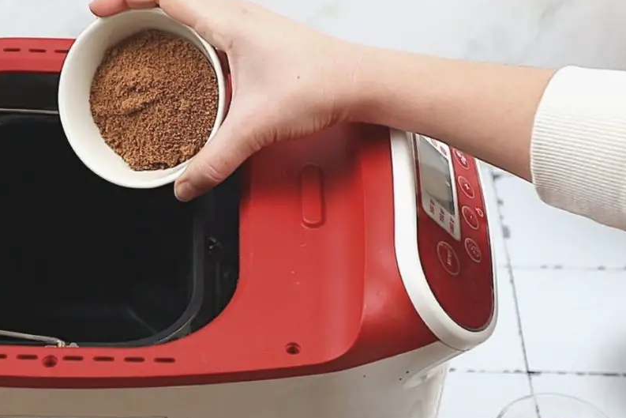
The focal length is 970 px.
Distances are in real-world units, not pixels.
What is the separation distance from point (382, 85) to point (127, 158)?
0.54 ft

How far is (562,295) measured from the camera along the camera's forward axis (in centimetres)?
115

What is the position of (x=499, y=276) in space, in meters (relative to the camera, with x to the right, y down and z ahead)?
(0.22, 0.08, 1.16)

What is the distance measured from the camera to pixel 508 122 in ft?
1.85

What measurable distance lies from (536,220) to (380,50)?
2.20 feet

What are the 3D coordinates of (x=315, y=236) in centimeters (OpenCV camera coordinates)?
(0, 2, 58)

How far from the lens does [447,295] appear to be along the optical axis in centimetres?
56

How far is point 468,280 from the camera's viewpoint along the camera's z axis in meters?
0.59

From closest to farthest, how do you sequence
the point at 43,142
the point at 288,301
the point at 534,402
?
the point at 288,301, the point at 43,142, the point at 534,402

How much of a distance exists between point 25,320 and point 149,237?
112 mm

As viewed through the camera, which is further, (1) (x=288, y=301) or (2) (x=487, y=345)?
(2) (x=487, y=345)

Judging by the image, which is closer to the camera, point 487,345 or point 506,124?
point 506,124

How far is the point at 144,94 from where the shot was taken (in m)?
0.60

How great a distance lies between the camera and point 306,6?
1028 mm

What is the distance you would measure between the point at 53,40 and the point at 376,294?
30cm

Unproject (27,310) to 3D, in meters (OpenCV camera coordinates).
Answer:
(-0.21, 0.08, 0.72)

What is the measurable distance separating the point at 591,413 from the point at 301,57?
623mm

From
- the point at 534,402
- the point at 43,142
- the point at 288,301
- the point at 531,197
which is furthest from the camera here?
the point at 531,197

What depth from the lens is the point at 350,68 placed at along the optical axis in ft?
1.90

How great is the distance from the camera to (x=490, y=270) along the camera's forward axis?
0.62 meters

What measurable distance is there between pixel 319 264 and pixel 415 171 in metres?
0.08

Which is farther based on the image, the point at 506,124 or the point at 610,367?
the point at 610,367

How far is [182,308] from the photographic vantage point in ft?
2.25
